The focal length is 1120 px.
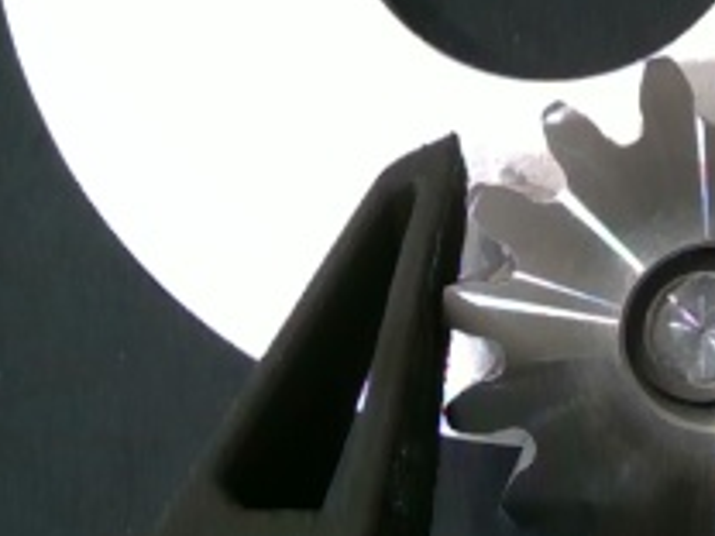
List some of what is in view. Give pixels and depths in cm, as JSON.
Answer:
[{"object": "larger gear", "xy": [706, 338], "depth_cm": 9.6}]

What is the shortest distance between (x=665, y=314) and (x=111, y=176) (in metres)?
0.078

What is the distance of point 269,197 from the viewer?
0.470ft

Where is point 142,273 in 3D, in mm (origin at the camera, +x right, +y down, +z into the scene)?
(-27, 0, 154)

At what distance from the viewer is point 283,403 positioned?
0.294 ft

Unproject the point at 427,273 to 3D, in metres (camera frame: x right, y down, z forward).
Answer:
(0.007, 0.000, 0.101)

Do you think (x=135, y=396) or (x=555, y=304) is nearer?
(x=555, y=304)

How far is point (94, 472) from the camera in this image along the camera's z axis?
0.157 metres

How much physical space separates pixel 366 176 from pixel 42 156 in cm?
4.5

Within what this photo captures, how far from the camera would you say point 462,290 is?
102mm

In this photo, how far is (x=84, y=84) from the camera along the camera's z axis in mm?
149

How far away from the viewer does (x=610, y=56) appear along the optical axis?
136 millimetres

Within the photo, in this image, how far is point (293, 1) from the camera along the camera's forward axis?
0.141 metres

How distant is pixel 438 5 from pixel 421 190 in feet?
0.131

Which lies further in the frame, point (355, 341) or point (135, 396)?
point (135, 396)

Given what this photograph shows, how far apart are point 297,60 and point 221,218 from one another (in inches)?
0.86

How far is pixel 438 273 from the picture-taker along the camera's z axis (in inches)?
4.06
